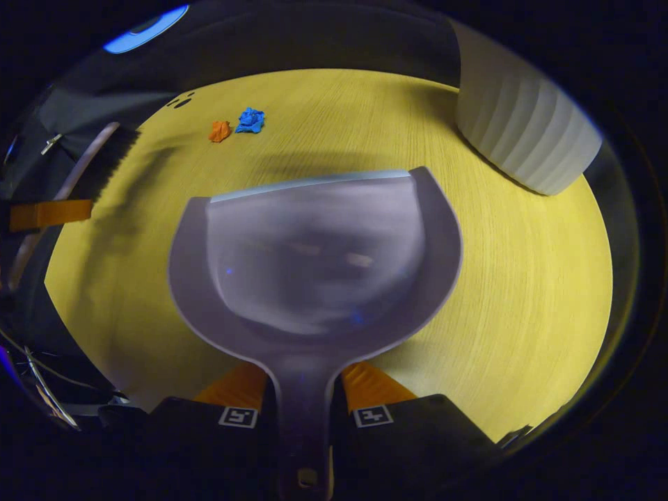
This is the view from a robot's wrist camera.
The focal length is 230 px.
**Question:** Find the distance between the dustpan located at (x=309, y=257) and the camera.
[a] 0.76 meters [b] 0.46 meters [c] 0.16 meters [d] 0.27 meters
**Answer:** c

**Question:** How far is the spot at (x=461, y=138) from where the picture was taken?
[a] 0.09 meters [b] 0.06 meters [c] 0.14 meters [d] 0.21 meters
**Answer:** d

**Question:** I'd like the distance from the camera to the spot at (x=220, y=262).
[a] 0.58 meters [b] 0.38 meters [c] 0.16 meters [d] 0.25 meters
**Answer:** c

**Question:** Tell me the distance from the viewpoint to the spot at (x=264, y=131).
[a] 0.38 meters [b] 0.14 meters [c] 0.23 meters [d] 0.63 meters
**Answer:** c

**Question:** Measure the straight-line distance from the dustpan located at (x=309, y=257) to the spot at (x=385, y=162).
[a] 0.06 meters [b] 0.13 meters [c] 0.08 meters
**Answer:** b

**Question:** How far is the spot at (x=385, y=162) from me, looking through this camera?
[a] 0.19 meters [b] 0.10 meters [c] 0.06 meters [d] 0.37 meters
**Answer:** a

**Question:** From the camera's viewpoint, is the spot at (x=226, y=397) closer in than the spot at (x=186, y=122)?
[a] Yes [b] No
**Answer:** a

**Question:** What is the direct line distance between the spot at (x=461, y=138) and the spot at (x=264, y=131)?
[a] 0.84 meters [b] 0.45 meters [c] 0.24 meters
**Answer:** c

